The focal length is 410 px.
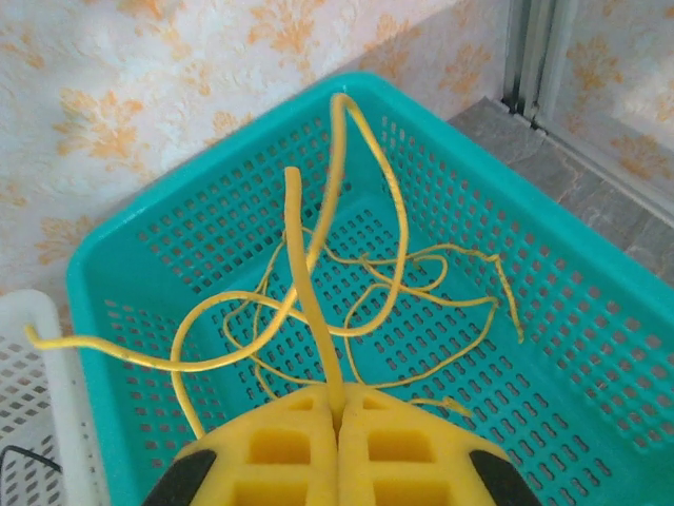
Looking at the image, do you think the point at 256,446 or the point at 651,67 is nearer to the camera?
the point at 256,446

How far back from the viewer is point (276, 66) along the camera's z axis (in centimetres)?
29.4

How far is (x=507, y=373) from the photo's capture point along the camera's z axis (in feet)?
0.891

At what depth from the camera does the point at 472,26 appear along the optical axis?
0.355 m

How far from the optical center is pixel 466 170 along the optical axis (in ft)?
0.807

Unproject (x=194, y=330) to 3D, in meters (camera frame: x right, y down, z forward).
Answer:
(-0.121, 0.066, 0.337)

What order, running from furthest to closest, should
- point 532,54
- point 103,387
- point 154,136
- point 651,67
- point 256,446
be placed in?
1. point 532,54
2. point 651,67
3. point 154,136
4. point 103,387
5. point 256,446

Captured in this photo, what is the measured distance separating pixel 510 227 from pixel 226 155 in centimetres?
20.0

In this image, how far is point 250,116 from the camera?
0.310 metres

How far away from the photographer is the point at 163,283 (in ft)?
1.069

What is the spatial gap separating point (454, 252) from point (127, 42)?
0.813 feet

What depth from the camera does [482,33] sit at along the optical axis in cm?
36.6

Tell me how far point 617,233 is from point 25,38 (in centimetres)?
39.7

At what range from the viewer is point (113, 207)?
304mm

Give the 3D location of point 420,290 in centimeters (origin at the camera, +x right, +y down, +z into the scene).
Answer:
(6.0, 3.1, 31.0)

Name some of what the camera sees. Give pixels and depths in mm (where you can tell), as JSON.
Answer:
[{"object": "yellow cable", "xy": [302, 258]}, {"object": "teal basket", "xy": [506, 192], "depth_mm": 226}]

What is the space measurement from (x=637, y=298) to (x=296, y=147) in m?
0.241

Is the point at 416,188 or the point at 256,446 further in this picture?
the point at 416,188
